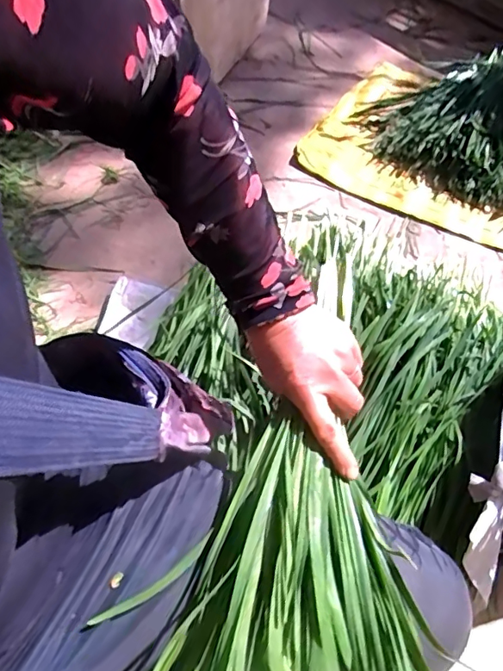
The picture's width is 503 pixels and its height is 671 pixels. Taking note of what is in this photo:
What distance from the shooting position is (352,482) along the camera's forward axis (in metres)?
0.388

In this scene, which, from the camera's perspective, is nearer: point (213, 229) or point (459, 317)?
point (213, 229)

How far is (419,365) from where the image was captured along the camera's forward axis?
0.652m

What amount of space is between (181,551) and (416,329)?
427 millimetres

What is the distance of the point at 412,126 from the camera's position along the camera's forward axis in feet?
3.937

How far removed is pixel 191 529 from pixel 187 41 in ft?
1.094

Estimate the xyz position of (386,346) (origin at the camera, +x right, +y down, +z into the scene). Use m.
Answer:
(0.177, 0.016, 0.633)

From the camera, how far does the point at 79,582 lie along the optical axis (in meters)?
0.345

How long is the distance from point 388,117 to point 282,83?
0.331 metres

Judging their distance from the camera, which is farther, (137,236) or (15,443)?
(137,236)

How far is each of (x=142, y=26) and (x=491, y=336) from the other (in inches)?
24.58

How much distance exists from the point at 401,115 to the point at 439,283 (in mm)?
697

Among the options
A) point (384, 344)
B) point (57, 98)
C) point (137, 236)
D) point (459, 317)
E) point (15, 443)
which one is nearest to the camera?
point (15, 443)

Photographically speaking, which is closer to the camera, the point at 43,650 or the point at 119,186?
the point at 43,650

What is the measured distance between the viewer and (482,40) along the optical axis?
1.423 m

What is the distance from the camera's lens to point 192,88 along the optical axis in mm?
330

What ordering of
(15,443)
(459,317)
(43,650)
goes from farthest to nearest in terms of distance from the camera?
(459,317) → (43,650) → (15,443)

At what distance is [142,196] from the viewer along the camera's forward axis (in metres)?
1.128

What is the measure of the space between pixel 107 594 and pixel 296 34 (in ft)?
4.960

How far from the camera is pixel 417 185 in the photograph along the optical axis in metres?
1.160

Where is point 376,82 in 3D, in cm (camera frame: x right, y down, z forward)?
(34.0, -67.0, 135.7)

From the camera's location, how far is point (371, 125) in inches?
49.28

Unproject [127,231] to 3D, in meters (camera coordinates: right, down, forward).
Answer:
(-0.251, -0.211, 1.074)
